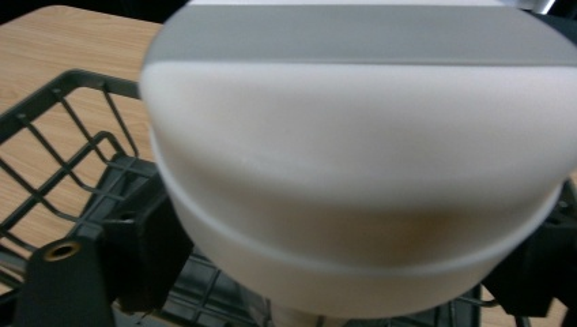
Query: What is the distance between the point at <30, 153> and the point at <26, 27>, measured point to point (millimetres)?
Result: 273 millimetres
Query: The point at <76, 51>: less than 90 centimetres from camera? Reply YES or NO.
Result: YES
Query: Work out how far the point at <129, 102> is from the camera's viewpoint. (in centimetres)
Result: 29.7 centimetres
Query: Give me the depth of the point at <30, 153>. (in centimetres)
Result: 24.9 centimetres
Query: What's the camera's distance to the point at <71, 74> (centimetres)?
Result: 15.0 centimetres
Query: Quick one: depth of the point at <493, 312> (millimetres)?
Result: 171 millimetres
